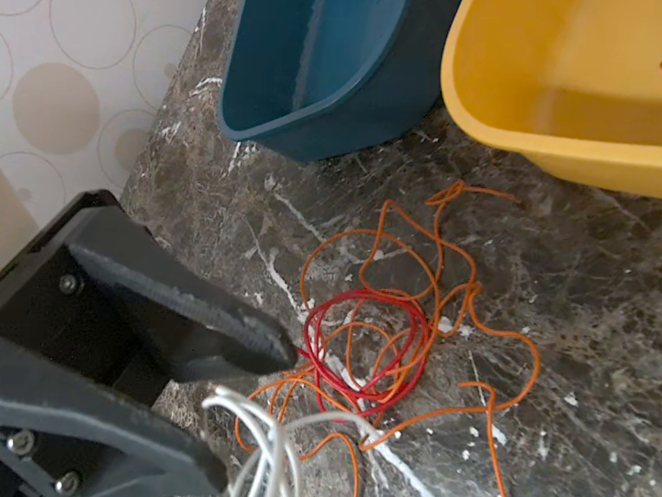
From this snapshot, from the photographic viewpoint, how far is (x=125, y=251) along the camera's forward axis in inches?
6.15

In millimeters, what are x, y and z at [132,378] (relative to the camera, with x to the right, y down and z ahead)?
(-73, 44, 182)

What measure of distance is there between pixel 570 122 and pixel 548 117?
0.034 feet

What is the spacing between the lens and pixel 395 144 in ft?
1.134

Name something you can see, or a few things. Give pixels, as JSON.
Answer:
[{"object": "white cables", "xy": [263, 470]}]

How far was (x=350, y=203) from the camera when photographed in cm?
35.6

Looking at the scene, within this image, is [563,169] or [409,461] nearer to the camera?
[563,169]

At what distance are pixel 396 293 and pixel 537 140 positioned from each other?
4.91 inches

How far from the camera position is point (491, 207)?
0.286 metres

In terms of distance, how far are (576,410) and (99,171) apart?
0.638 m

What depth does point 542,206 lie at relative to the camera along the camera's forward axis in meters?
0.267

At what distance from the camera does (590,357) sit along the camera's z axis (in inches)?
9.08

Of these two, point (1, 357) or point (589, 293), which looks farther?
point (589, 293)

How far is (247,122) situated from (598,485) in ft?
0.955

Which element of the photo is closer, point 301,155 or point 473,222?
point 473,222

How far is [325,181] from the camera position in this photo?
0.381m

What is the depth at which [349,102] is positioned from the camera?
29.4 cm

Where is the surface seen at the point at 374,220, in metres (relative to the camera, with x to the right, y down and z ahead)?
(0.024, -0.015, 0.336)
